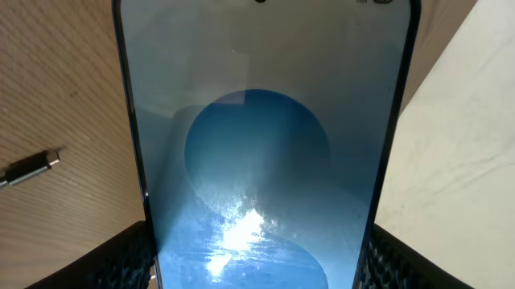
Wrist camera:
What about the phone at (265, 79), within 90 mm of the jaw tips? Yes
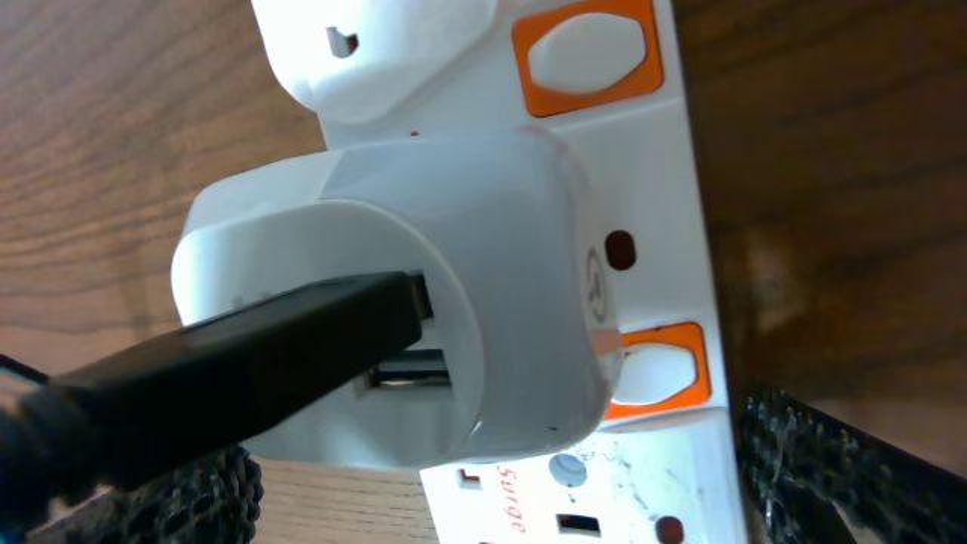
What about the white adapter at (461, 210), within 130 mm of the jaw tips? Yes
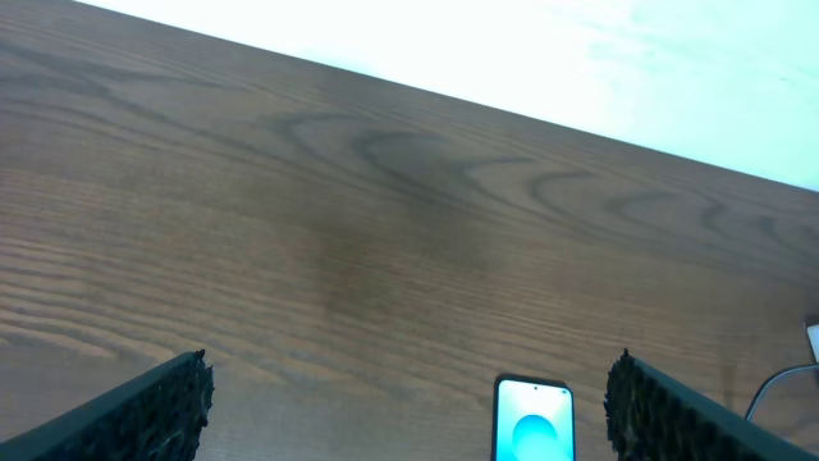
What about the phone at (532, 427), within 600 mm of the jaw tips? Yes
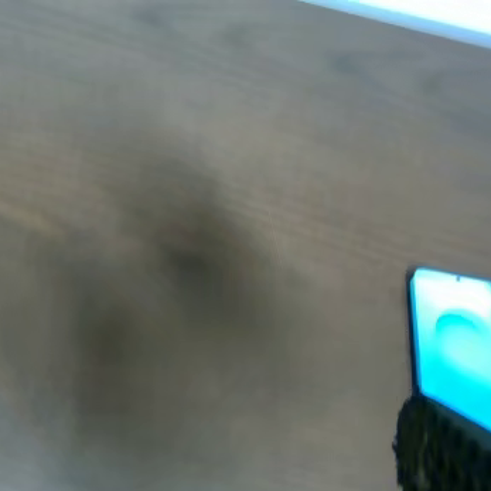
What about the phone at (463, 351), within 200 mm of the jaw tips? No
